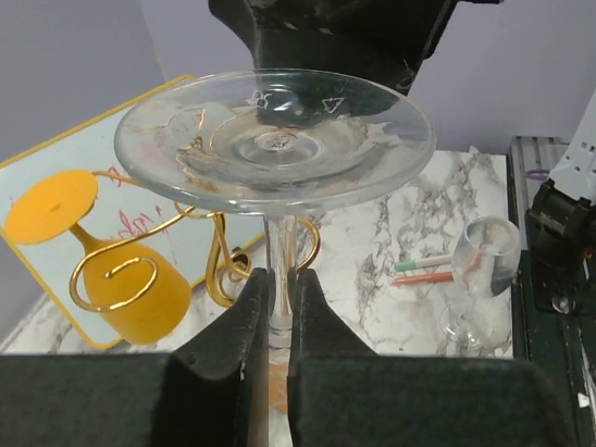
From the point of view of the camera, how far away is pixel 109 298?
0.369 m

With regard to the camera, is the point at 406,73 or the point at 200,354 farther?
the point at 406,73

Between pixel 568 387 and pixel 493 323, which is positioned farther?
pixel 493 323

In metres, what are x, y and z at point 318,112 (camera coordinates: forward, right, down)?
(0.121, 0.006, -0.032)

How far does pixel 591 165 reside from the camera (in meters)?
0.477

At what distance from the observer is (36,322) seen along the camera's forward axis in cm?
67.1

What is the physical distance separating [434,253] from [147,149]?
0.621 metres

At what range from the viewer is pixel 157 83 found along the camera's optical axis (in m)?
0.949

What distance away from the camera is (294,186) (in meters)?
0.092

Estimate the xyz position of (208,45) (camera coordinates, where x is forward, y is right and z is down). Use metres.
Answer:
(0.883, -0.185, -0.369)

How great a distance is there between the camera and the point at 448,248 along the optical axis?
2.192ft

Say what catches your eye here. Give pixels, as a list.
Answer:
- rack (218,256)
- wine glass (270,145)

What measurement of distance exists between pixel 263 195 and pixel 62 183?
0.314m

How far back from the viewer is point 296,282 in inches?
5.15

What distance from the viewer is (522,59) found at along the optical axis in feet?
2.389

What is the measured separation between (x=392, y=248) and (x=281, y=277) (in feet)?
1.876

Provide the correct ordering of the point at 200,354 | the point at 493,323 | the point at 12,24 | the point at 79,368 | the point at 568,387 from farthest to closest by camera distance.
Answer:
the point at 12,24, the point at 493,323, the point at 568,387, the point at 200,354, the point at 79,368

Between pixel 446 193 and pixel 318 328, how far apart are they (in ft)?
2.364
